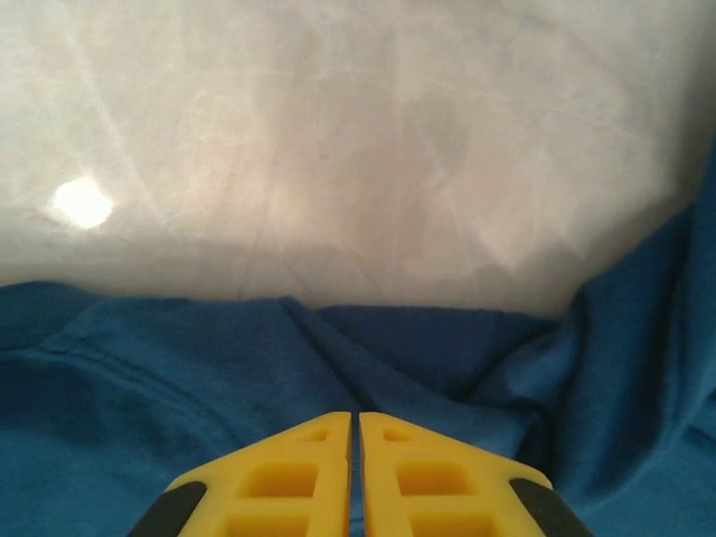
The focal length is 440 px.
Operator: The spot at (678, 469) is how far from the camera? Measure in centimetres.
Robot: 13.6 centimetres
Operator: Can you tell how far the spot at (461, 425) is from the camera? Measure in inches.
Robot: 4.2 inches
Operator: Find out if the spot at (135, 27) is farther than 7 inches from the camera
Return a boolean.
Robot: false
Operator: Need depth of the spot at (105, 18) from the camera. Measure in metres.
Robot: 0.098 metres
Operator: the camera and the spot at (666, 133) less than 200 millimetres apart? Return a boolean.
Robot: true
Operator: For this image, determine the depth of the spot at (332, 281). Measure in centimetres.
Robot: 12.6 centimetres
